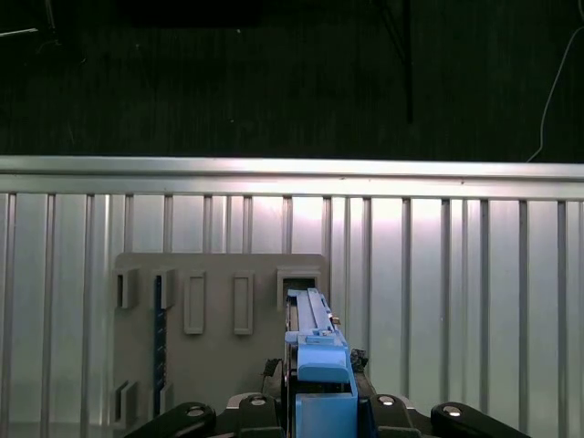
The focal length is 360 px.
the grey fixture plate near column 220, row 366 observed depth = 13.6 inches.
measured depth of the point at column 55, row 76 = 46.7 inches.
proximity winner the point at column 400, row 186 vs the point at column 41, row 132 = The point at column 400, row 186.
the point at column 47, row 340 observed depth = 14.0 inches.
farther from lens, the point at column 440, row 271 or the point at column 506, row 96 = The point at column 506, row 96.
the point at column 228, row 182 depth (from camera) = 14.1 inches.
